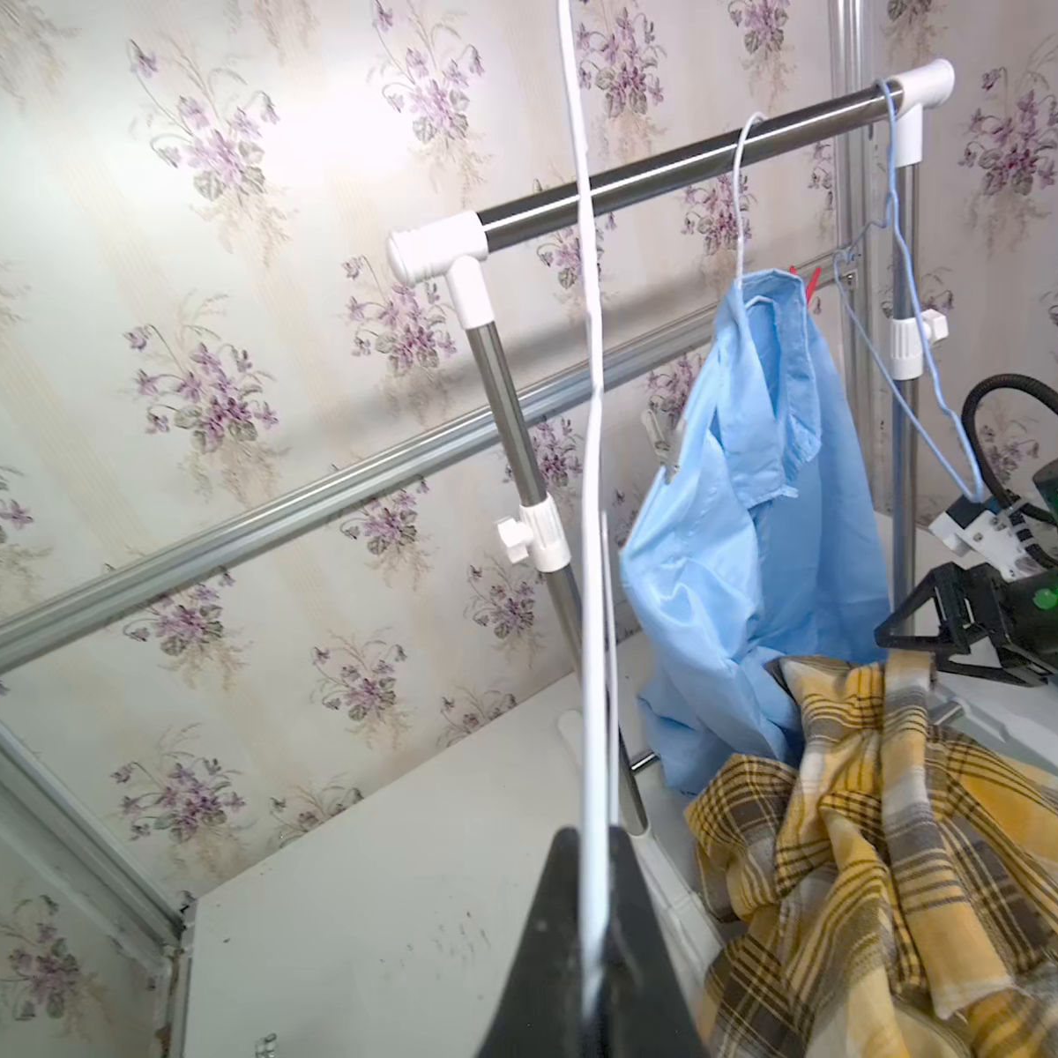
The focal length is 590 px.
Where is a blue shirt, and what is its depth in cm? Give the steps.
Location: (741, 497)
Edges: (717, 317), (781, 760)
Size in pixels = √((781 − 717)² + (760 − 317)²) = 448 px
Real size ≈ 34.1 cm
Distance from the camera = focal length × real size ÷ size in pixels = 590 × 34.1 ÷ 448 = 44.9 cm
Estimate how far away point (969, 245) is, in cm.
78.5
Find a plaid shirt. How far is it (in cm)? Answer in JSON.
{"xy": [935, 890], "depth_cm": 36.4}
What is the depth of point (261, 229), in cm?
58.3
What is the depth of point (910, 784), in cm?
41.0
